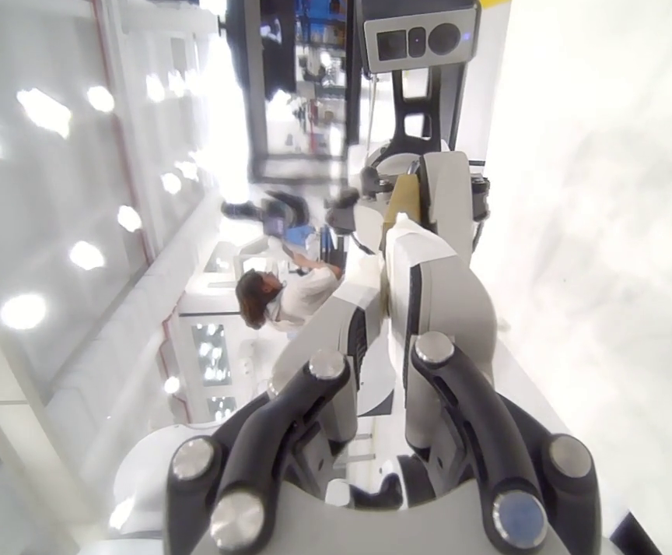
farther from camera (pixel x=9, y=553 vs pixel x=589, y=262)	Pixel x=9, y=553.
farther item, pixel x=552, y=404 vs pixel x=180, y=261	Pixel x=180, y=261.
pixel x=499, y=411 depth value	2.8 inches.
spatial distance pixel x=121, y=207 to pixel x=180, y=261	40.2 inches.
distance camera to pixel x=121, y=207	195.4 inches.
pixel x=587, y=282 range from camera	14.0 inches.
